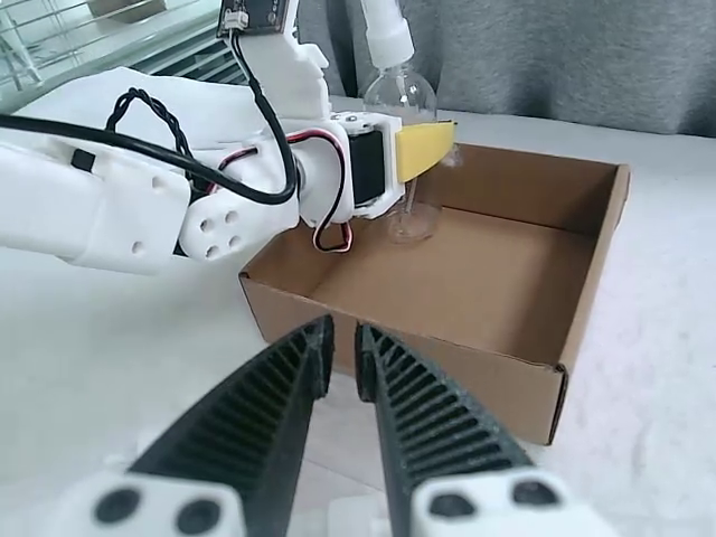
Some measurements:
Compute the depth of the surface at (548,39) in camera coordinates. No need to be exact.
421 mm

Find the distance between the surface at (192,328) and the camera. No need to be exact.
287 mm

Along the optical axis, what's the offset from the surface at (357,433) to the surface at (622,92)? No need to be exact.
189 mm

distance the surface at (548,39) and the surface at (172,394)
No need to be exact.
392 mm

